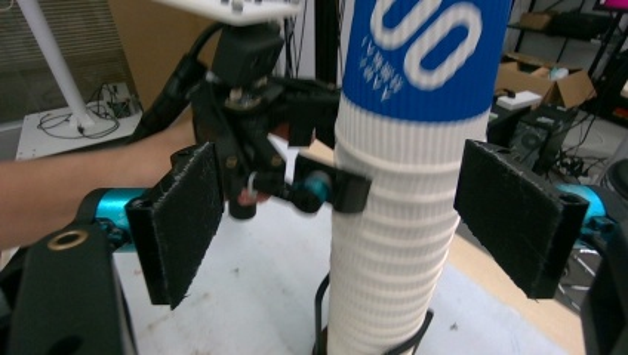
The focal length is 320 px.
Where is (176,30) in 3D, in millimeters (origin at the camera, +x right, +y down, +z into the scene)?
(-721, -772, 1684)

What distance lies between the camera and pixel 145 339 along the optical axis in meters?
0.368

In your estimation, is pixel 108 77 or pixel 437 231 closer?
pixel 437 231

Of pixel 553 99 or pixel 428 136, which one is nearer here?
pixel 428 136

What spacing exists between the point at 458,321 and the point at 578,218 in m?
0.374

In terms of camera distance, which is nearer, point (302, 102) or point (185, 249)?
point (185, 249)

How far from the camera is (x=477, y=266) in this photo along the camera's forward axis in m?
0.448

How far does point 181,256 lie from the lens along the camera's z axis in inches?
3.11

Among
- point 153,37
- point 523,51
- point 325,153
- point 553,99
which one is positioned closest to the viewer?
point 325,153

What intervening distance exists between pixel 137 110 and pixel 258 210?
6.271 feet

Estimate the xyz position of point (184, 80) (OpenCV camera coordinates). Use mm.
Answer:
(-92, -68, 227)

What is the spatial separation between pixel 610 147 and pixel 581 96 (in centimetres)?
37.6

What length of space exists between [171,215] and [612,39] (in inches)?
120.28

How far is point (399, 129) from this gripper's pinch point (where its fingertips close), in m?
0.053

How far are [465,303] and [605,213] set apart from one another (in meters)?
0.379

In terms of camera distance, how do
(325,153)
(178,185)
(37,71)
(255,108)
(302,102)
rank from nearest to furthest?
(178,185), (255,108), (302,102), (325,153), (37,71)

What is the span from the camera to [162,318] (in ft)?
1.270

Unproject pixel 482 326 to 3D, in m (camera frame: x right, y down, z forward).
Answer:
(0.198, 0.176, 0.377)

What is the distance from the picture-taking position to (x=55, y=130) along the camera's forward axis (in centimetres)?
190.3

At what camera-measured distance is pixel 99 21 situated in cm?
201.0

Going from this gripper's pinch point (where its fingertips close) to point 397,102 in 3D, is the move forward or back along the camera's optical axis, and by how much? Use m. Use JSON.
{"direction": "forward", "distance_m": 0.029}

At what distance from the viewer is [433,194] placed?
0.521ft

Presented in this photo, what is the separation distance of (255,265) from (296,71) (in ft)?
3.480

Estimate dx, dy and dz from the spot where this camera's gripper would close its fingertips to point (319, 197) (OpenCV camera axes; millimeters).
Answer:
(-6, 3, 41)

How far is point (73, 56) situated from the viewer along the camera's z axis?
2.040 metres

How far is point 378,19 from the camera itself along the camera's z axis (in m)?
0.131

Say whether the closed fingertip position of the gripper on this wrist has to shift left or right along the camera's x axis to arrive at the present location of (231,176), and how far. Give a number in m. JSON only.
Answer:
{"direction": "left", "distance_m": 0.049}
